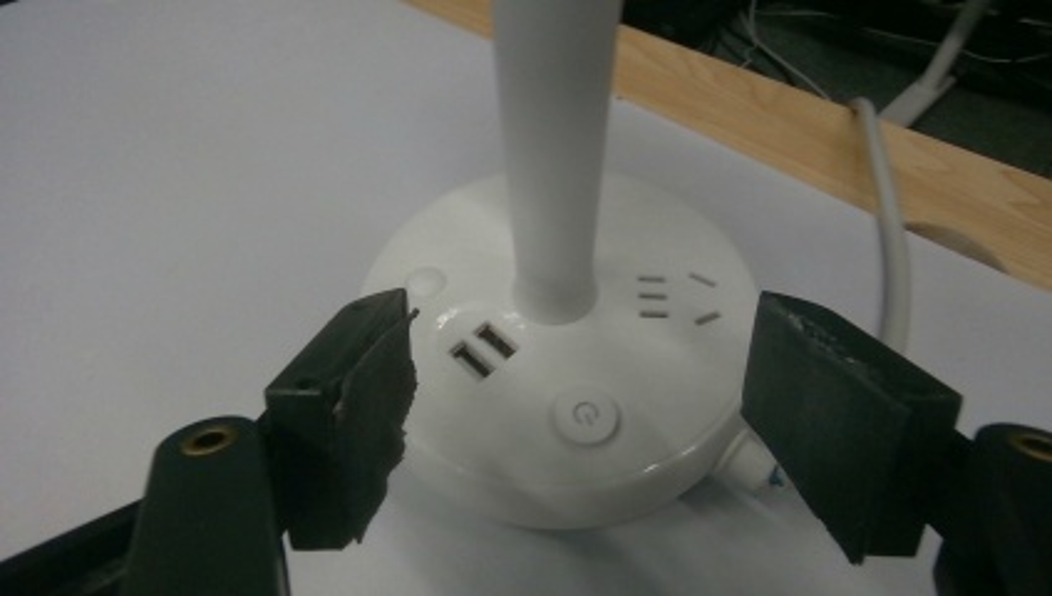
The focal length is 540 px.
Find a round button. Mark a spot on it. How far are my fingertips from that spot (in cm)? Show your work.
Where the fingertips would meet: at (567, 329), depth ≈ 11.2 cm
Round button: at (586, 415), depth ≈ 13.1 cm
Ahead = object depth - fingertip depth = 13.1 - 11.2 = 1.9 cm
Right of the fingertips ≈ 0.6 cm
Down from the fingertips ≈ 2.2 cm
Distance = √(ahead² + right² + down²) = √(1.9² + 0.6² + 2.2²) = 3.0 cm
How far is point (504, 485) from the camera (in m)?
0.124
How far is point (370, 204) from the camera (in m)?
0.227
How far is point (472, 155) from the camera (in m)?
0.246
